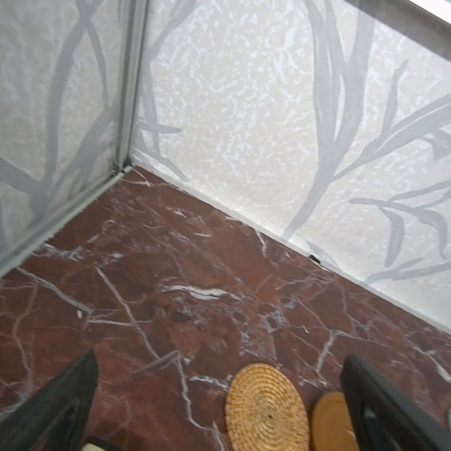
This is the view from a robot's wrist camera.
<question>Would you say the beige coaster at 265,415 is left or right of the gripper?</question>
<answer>Pretty sure it's right.</answer>
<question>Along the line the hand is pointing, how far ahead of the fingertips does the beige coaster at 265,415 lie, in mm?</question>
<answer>110 mm or so.</answer>
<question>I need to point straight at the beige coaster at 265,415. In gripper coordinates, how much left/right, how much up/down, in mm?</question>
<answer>Move the gripper 58 mm right and 233 mm down.</answer>
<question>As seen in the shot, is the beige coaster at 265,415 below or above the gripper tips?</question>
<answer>The beige coaster at 265,415 appears below the gripper tips in the shot.</answer>
